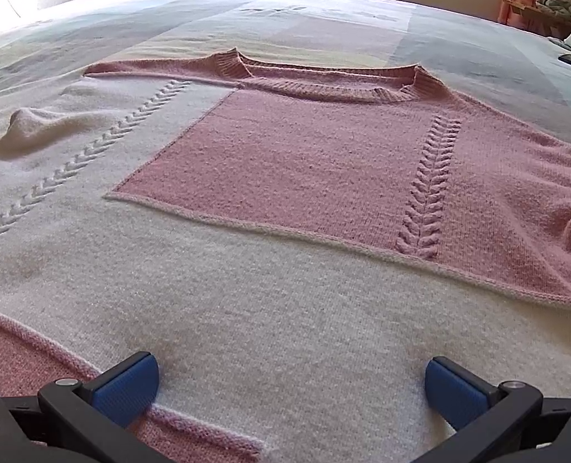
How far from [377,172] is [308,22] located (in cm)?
52.8

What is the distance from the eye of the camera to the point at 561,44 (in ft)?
3.64

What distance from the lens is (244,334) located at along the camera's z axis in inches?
6.28

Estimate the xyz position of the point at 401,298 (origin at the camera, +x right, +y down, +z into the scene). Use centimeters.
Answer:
(5.0, 2.9, 17.4)

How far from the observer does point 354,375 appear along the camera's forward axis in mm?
144

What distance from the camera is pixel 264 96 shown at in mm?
361

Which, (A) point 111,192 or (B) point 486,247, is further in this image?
(A) point 111,192

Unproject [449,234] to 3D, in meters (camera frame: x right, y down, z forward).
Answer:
(0.086, 0.001, 0.207)

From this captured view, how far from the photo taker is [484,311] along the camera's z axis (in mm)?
167

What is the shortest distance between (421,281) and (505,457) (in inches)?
5.10

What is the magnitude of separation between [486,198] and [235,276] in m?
0.15

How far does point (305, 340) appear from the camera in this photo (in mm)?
157

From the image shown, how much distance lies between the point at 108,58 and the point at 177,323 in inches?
18.00

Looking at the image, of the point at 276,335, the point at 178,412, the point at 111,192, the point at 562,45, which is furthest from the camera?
the point at 562,45

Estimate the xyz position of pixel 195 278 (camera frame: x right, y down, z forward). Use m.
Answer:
(-0.040, 0.021, 0.183)

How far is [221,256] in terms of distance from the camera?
0.19 m

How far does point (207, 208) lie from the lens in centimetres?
22.6

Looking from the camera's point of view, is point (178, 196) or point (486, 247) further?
point (178, 196)

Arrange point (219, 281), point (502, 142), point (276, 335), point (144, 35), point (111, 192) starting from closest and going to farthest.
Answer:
1. point (276, 335)
2. point (219, 281)
3. point (111, 192)
4. point (502, 142)
5. point (144, 35)

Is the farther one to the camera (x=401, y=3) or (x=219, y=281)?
(x=401, y=3)

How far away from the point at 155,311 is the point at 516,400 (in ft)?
0.46

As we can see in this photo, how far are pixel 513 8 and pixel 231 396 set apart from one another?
213.6 centimetres

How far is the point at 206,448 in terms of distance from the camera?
0.401 feet
